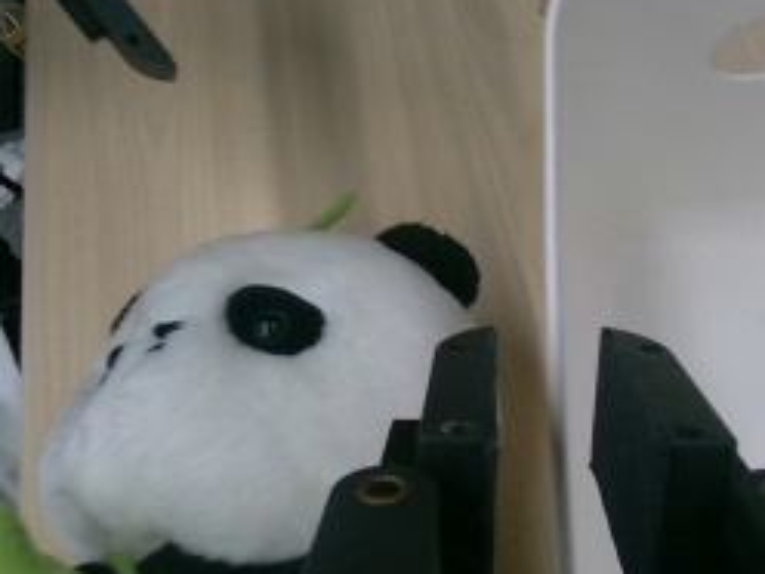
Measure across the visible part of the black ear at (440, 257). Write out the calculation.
Actual span ≈ 3.3 cm
Opposite edges: (397, 225), (476, 284)
Span in pixels = sqrt((476 - 397)^2 + (284 - 225)^2) = 99 px
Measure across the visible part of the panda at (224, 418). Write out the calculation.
Actual span ≈ 10.8 cm
Opposite edges: (119, 550), (368, 239)
Span in pixels = sqrt((368 - 119)^2 + (550 - 239)^2) = 398 px
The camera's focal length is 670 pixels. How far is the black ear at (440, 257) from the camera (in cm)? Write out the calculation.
Distance = focal length * actual span / span in pixels = 670 * 3.3 / 99 = 22.3 cm
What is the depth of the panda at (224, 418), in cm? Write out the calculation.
Distance = focal length * actual span / span in pixels = 670 * 10.8 / 398 = 18.2 cm
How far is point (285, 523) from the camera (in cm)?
16.2
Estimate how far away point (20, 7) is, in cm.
99.9
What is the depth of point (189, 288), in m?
0.182
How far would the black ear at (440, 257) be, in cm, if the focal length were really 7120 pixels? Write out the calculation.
Distance = focal length * actual span / span in pixels = 7120 * 3.3 / 99 = 237.3 cm
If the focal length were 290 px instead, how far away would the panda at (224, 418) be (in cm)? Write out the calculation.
Distance = focal length * actual span / span in pixels = 290 * 10.8 / 398 = 7.9 cm
